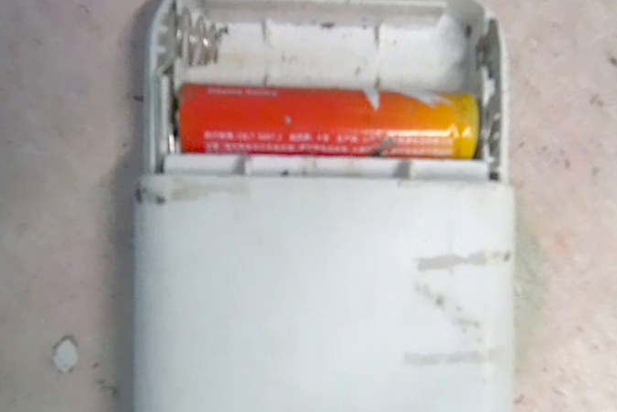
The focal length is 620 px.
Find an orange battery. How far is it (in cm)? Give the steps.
Position in the image: (328, 122)
Endpoints: (177, 117), (479, 129)
Size in pixels = √((479 - 177)² + (129 - 117)²) = 302 px
Actual size ≈ 4.4 cm
Depth = focal length · actual size / size in pixels = 620 · 4.4 / 302 = 9.0 cm
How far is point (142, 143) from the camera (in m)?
0.099
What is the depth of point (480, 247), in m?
0.085
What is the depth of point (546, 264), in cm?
10.2
